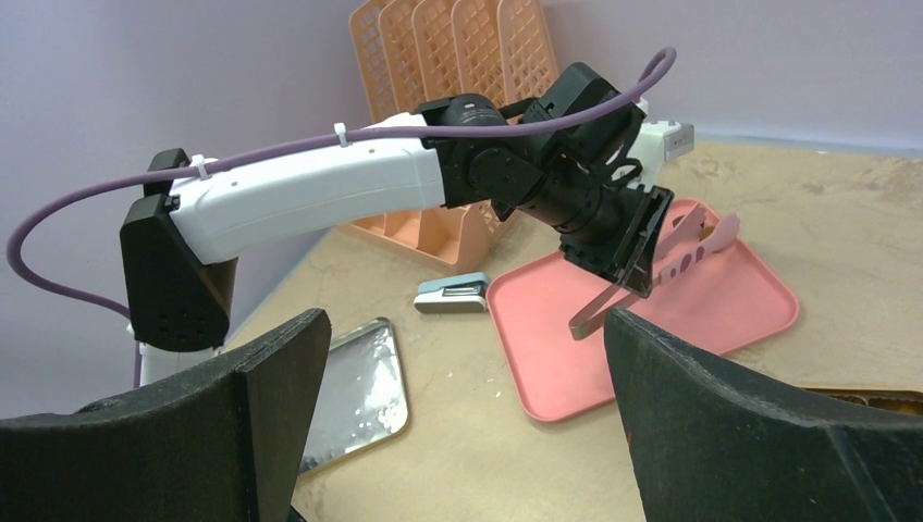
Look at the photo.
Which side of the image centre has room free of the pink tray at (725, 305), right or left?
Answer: Left
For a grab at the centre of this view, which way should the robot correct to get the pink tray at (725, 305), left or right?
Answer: Right
